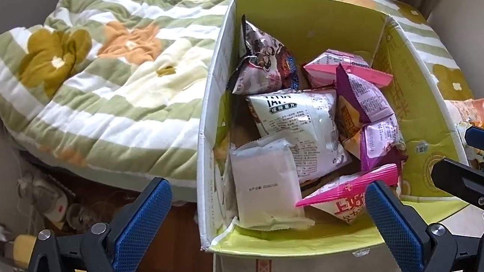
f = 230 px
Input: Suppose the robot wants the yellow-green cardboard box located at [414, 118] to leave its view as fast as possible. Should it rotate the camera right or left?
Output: Left
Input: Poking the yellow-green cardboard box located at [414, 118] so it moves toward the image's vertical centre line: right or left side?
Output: Right
